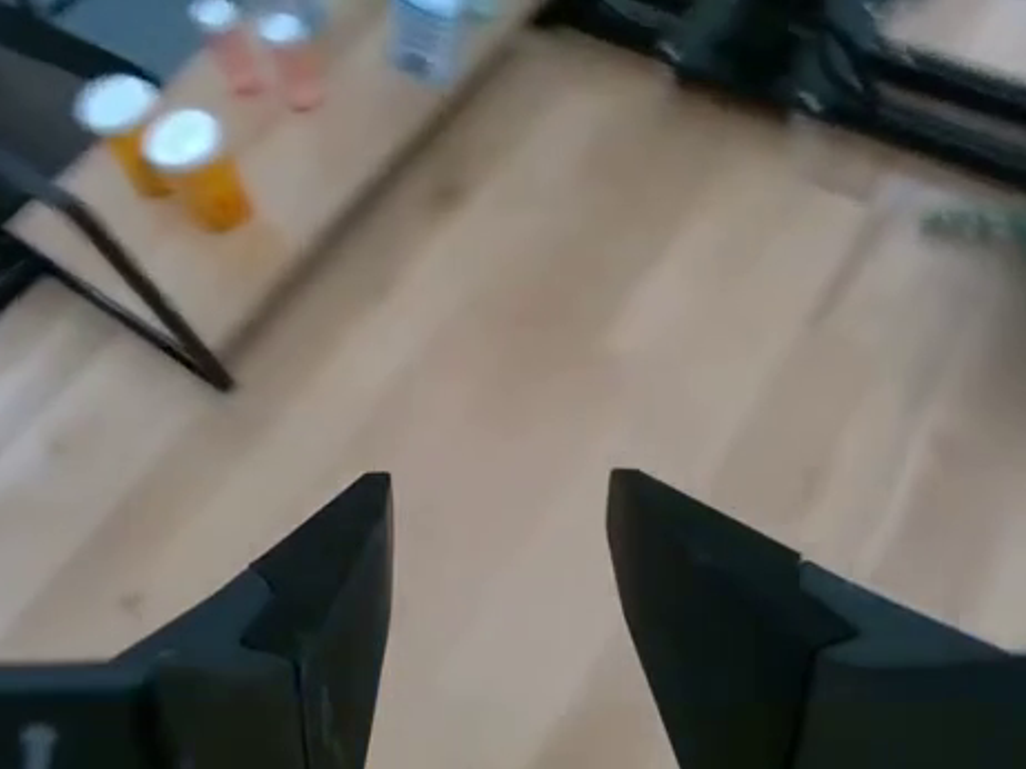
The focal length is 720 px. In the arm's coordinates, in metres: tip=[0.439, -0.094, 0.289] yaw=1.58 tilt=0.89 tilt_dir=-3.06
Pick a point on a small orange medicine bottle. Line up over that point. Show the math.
Small orange medicine bottle: pixel (185, 138)
Spot straight below the gripper: (519, 711)
Offset right in the image ≈ -0.183 m
Offset up in the image ≈ 0.299 m
Image right, in the arm's axes = (cos(yaw), sin(yaw)) = (cos(1.58), sin(1.58)) = (-0.009, 1.000)
Image up, in the arm's axes = (-sin(yaw), cos(yaw)) = (-1.000, -0.009)
Move = offset right × image right + offset up × image up = -0.183 × (-0.009, 1.000) + 0.299 × (-1.000, -0.009) = (-0.297, -0.186) m
New position = tip + move = (0.439, -0.094) + (-0.297, -0.186) = (0.142, -0.280) m
Length of the move = √((-0.297)² + (-0.186)²) = 0.350 m
Lined up already (within 0.02 m)? 0.350 ≥ 0.02, so no
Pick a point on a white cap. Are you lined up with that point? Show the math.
White cap: pixel (116, 101)
Spot straight below the gripper: (519, 711)
Offset right in the image ≈ -0.227 m
Offset up in the image ≈ 0.324 m
Image right, in the arm's axes = (cos(yaw), sin(yaw)) = (cos(1.58), sin(1.58)) = (-0.009, 1.000)
Image up, in the arm's axes = (-sin(yaw), cos(yaw)) = (-1.000, -0.009)
Move = offset right × image right + offset up × image up = -0.227 × (-0.009, 1.000) + 0.324 × (-1.000, -0.009) = (-0.322, -0.230) m
New position = tip + move = (0.439, -0.094) + (-0.322, -0.230) = (0.117, -0.324) m
Length of the move = √((-0.322)² + (-0.230)²) = 0.396 m
Lined up (within 0.02 m)? 0.396 ≥ 0.02, so no
